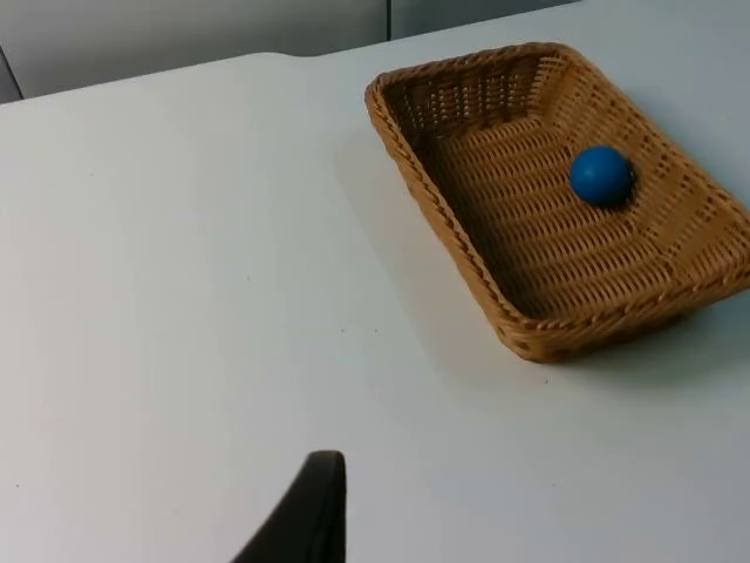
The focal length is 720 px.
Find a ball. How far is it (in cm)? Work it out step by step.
Pixel: (600, 175)
Edges: (571, 166), (633, 187)
Size in the image = √((633 − 571)² + (187 − 166)²) = 65 px
True size ≈ 5.1 cm
Distance from the camera = focal length × true size ÷ size in the image = 720 × 5.1 ÷ 65 = 56.5 cm
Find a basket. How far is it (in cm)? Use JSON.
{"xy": [430, 203], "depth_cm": 50.3}
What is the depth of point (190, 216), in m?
0.58
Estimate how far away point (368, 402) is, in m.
0.46
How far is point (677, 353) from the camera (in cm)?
48.2
